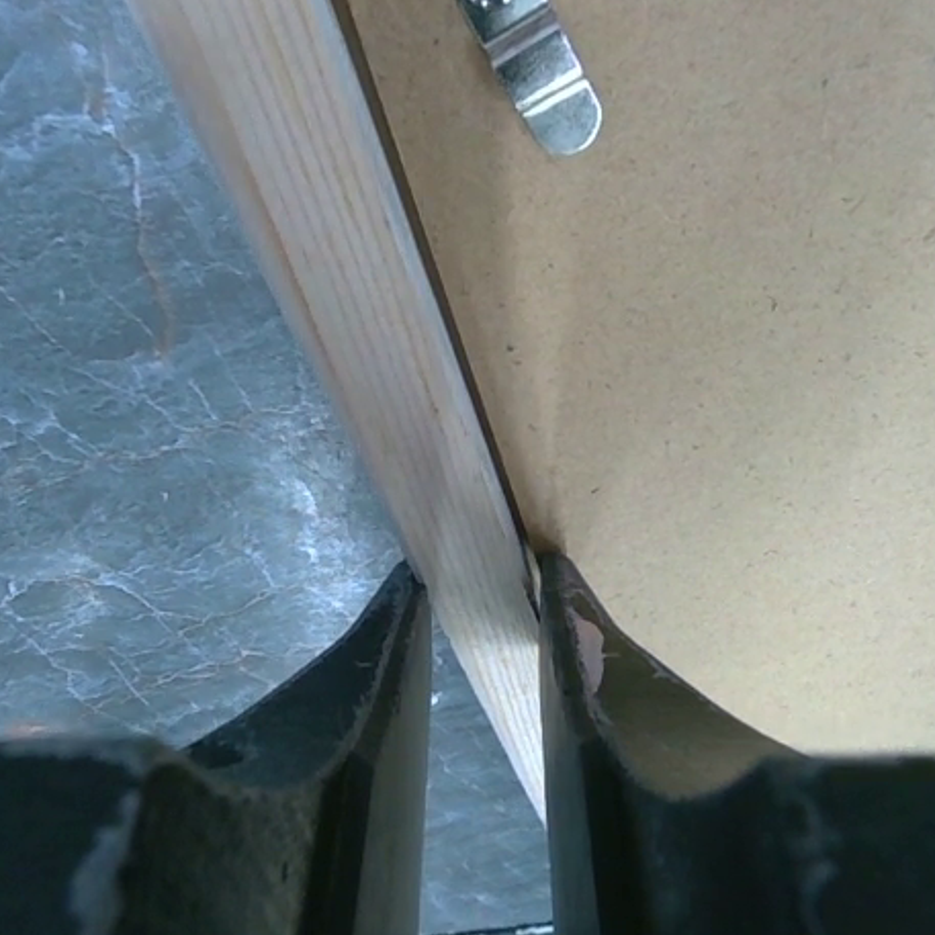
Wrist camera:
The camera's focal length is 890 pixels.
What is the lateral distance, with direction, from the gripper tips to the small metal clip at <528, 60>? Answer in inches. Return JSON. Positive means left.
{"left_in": -0.2}
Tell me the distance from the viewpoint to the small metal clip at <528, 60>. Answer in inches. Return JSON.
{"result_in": 4.0}
